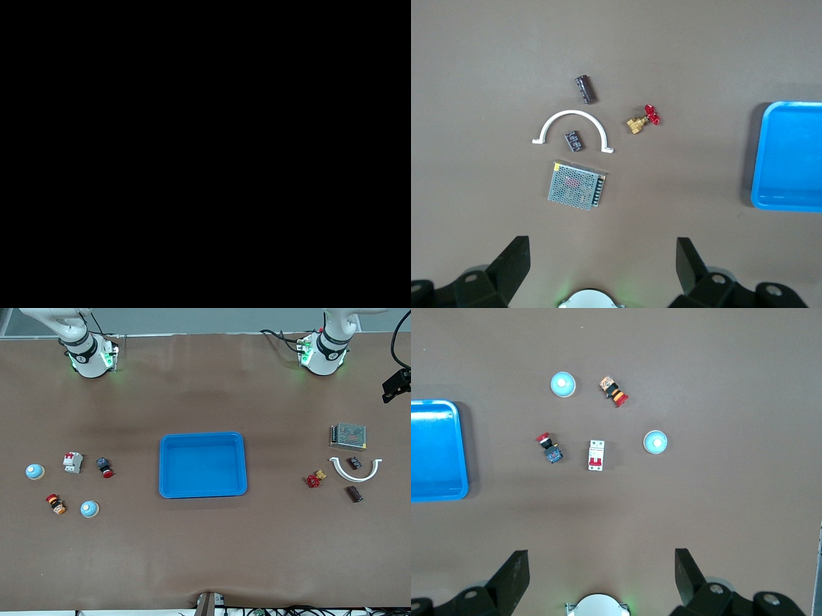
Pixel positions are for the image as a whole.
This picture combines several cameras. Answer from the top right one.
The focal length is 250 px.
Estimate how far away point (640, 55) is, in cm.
58.0
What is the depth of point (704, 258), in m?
0.68
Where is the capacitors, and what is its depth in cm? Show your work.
Position in the image: (574, 140)
Edge pixels: (570, 131), (578, 150)
Apparent span = sqrt((578 - 570)**2 + (150 - 131)**2) = 21 px
Physical span ~ 5.1 cm
Depth = focal length * physical span / apparent span = 250 * 5.1 / 21 = 60.7 cm
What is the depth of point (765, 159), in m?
0.61
